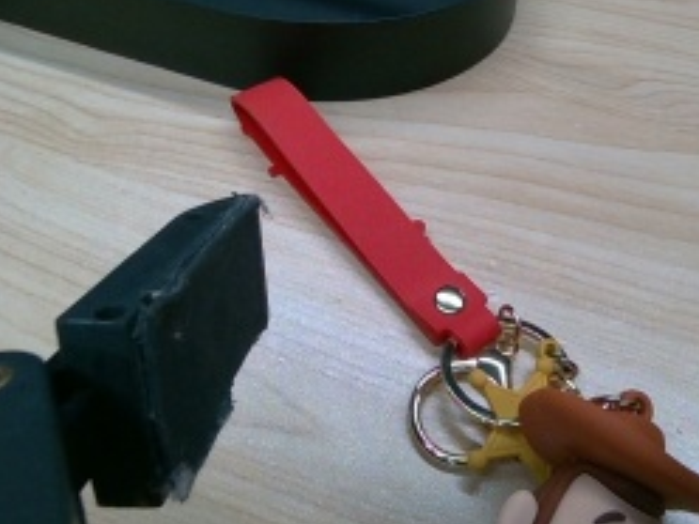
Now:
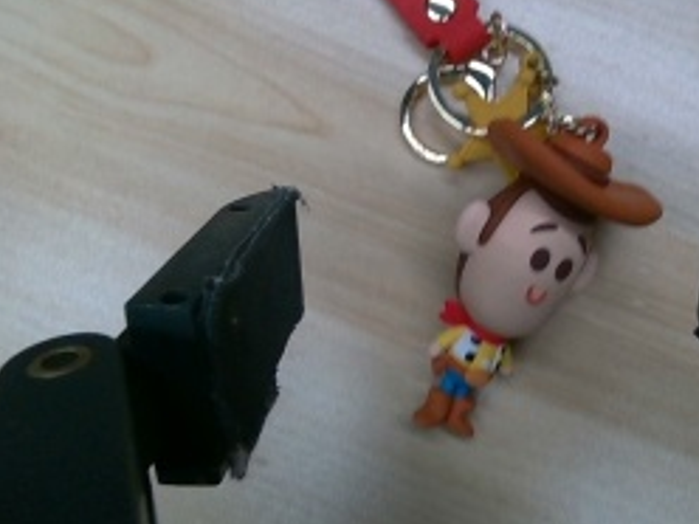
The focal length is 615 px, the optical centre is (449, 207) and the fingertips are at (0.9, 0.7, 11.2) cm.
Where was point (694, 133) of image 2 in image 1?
out of view
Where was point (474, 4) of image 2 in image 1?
[483, 298]
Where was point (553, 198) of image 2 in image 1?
[614, 479]
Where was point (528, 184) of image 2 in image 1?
[578, 466]
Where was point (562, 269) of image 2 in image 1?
out of view
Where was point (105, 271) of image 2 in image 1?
out of view
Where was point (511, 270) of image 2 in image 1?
out of view
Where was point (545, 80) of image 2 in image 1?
[565, 367]
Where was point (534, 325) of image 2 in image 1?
out of view
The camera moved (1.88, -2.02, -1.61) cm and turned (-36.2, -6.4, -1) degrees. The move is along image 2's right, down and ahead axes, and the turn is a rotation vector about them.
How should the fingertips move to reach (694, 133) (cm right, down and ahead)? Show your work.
Match in image 1: out of view, so can't triangulate
Estimated depth ≈ 15.1 cm
Right of the camera = (x - centre x) × depth / focal length = (694 - 449) × 15.1 / 615 = 6.0 cm
Down from the camera = (y - centre y) × depth / focal length = (133 - 207) × 15.1 / 615 = -1.8 cm
From the fingertips = (right, down, depth) - fingertips = (6.0, -1.8, 15.1) - (0.9, 0.7, 11.2) = (5.1, -2.5, 3.9) cm
Between the fingers? no
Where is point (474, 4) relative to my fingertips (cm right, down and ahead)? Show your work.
Match in image 1: (483, 298)
Lens distortion: small
With the camera's turn undone = (483, 298) rotated by (36.2, 6.4, 1) degrees = (565, -118)
Shift in y = -118 - 4 = -122 px
Pixels from centre = -118 - 207 = -325 px
Depth = (focal length × move down - pixels from centre × move ahead) / shift = (615 × (-2.02) - (-325) × (-1.61)) / (-122) = (-1242.3 - 523.25) / (-122) = -1765.55 / (-122) = 14.5 cm
Right of the camera = (x - centre x) × depth / focal length = (474 - 449) × 14.5 / 615 = 0.6 cm
Down from the camera = (y - centre y) × depth / focal length = (4 - 207) × 14.5 / 615 = -4.8 cm
From the fingertips = (right, down, depth) - fingertips = (0.6, -4.8, 14.5) - (0.9, 0.7, 11.2) = (-0.3, -5.5, 3.3) cm
Between the fingers? no
